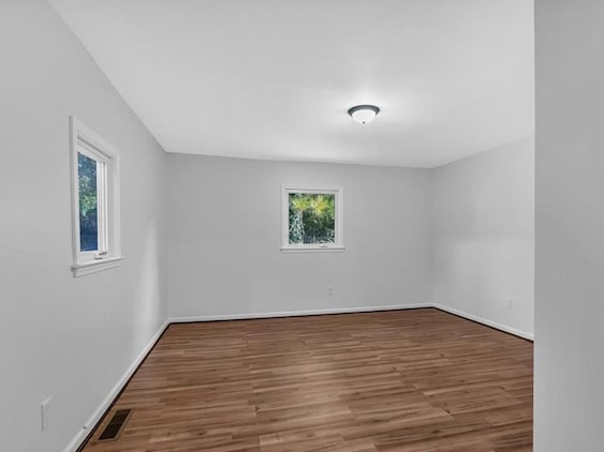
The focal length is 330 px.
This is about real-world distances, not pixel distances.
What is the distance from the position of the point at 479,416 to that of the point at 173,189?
449 centimetres

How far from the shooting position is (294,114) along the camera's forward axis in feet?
10.6

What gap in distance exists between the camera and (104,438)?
2106 millimetres

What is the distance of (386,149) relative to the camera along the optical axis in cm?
461

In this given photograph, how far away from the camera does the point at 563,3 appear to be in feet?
3.64

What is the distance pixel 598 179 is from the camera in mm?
998

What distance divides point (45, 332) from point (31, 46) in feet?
4.41

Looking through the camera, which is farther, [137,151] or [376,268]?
[376,268]

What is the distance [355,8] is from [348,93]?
1048 mm

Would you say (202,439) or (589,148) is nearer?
(589,148)

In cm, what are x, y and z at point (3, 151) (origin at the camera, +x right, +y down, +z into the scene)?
(-119, -30, 140)

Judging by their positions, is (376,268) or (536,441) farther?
(376,268)

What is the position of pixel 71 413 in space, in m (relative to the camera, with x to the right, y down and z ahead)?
(-1.29, 1.06, 1.94)

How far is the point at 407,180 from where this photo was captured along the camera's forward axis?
19.0 ft

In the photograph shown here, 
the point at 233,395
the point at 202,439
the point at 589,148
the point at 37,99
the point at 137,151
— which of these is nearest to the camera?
the point at 589,148

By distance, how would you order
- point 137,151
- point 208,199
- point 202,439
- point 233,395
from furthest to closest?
point 208,199, point 137,151, point 233,395, point 202,439

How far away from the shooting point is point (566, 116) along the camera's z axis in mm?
1099

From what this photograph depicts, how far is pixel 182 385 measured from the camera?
2854mm

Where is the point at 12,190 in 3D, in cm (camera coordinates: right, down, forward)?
(-120, -15, 145)

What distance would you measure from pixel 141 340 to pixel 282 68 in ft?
9.53

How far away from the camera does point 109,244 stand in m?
2.70

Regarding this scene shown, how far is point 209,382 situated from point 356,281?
319 cm

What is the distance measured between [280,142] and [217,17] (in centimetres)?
248
